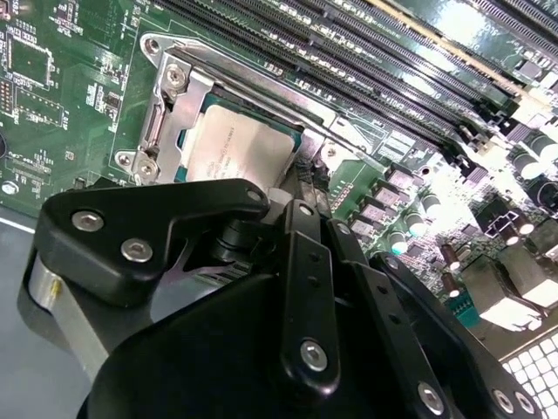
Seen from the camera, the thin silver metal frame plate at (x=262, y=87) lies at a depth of 13.7 centimeters.
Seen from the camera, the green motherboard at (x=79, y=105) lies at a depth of 14.9 centimeters.
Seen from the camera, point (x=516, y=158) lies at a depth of 14.8 centimeters.
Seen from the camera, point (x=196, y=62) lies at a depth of 13.1 centimeters.
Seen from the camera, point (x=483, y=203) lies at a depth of 16.3 centimeters.
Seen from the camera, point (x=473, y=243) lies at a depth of 17.8 centimeters.
